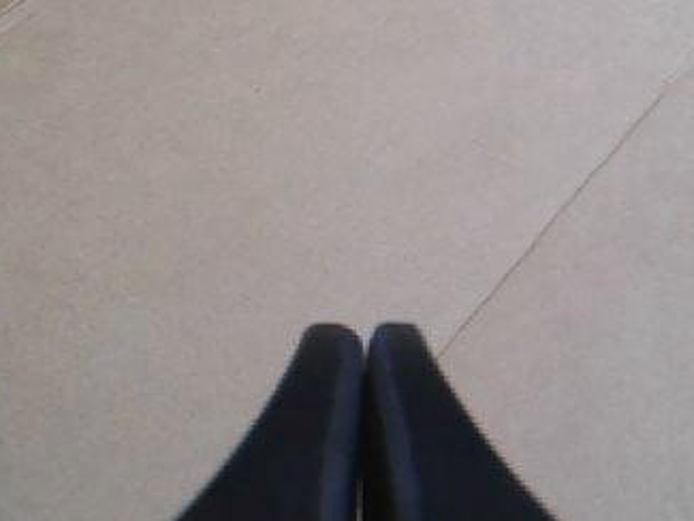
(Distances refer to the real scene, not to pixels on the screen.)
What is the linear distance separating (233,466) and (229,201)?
0.23 metres

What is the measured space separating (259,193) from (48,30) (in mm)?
105

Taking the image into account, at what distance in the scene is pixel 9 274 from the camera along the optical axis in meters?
0.30

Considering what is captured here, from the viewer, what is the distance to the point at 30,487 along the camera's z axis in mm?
272

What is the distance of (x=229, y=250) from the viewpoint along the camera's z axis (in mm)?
307

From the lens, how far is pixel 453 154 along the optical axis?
0.32 meters

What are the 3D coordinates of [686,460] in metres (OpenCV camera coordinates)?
(0.084, 0.049, 0.271)

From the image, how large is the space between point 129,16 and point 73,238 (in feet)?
0.30

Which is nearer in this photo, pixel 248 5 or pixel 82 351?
pixel 82 351

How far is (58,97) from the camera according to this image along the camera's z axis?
1.118 feet

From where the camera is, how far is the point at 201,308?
0.30m

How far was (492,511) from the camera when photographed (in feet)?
0.28

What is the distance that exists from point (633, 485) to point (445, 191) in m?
0.10

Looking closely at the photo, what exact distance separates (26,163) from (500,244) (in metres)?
0.15

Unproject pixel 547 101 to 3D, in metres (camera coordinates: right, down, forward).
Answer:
(0.064, -0.051, 0.335)

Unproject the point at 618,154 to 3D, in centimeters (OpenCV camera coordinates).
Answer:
(8.3, -3.2, 32.3)

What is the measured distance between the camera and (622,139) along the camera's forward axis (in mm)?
326

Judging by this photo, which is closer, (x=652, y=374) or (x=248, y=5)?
(x=652, y=374)

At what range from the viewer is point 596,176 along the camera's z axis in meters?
0.32

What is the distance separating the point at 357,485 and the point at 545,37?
0.896ft
